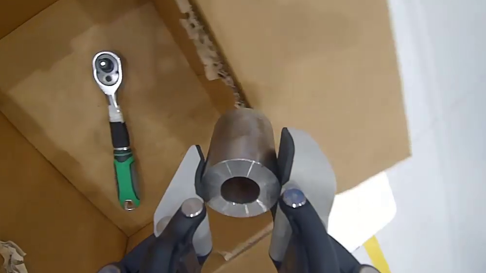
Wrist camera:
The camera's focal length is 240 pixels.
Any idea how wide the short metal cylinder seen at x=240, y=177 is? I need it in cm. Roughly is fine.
roughly 3 cm

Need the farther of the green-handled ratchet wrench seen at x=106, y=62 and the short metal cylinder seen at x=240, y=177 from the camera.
That's the green-handled ratchet wrench.

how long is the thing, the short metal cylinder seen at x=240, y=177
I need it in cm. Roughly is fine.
About 6 cm, I think.

